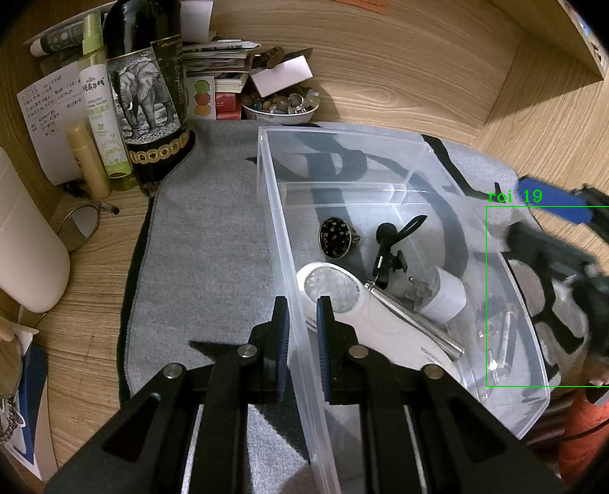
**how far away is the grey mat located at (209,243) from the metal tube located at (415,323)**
7in

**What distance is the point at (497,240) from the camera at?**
10in

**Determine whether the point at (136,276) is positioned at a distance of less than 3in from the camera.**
no

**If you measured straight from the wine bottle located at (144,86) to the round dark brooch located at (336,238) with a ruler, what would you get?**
8in

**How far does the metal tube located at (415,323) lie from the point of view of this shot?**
6in

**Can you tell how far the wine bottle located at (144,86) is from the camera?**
5in

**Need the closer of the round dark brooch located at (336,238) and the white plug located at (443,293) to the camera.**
the white plug

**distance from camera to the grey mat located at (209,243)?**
8in

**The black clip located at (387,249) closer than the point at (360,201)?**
yes

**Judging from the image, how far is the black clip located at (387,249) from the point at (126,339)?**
9in

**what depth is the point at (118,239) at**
8in

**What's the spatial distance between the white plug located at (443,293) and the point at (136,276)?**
10in

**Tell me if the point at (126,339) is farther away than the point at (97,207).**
no

